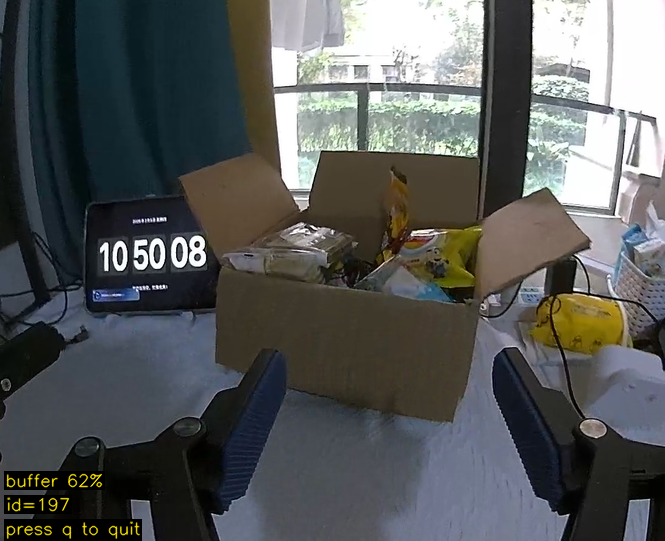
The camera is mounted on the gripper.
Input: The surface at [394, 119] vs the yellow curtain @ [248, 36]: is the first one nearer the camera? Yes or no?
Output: no
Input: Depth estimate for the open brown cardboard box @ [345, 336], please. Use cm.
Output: around 35.6 centimeters
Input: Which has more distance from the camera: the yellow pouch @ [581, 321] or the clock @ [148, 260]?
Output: the clock
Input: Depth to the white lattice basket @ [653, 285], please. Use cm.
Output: around 34.2 centimeters
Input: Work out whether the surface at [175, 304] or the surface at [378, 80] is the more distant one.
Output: the surface at [378, 80]
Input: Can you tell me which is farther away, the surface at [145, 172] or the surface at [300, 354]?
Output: the surface at [145, 172]
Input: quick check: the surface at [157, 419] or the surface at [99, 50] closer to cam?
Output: the surface at [157, 419]
